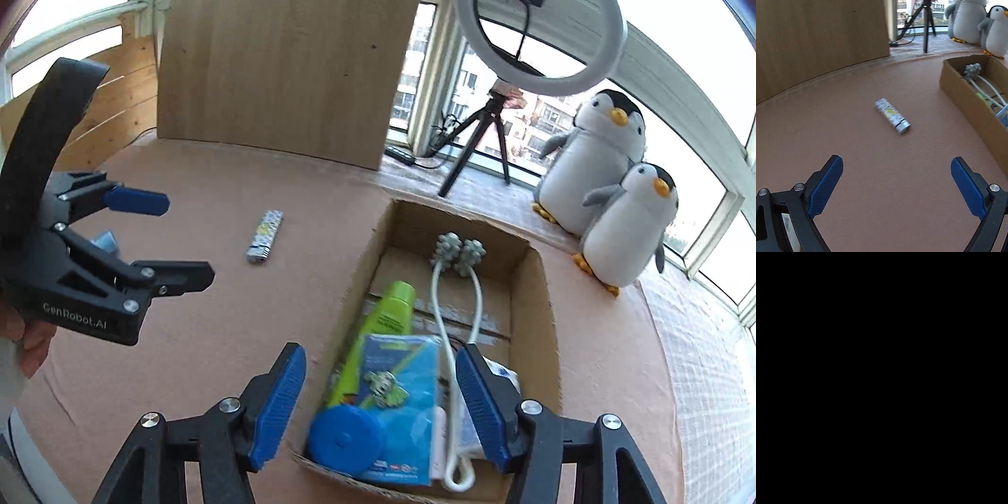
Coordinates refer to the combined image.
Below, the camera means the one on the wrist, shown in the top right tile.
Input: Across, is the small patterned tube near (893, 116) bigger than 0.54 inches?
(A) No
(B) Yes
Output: (B)
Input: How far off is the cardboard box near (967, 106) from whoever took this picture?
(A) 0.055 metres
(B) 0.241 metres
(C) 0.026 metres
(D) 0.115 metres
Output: (B)
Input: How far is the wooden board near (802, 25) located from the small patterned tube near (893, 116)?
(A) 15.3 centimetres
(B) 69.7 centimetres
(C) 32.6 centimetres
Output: (C)
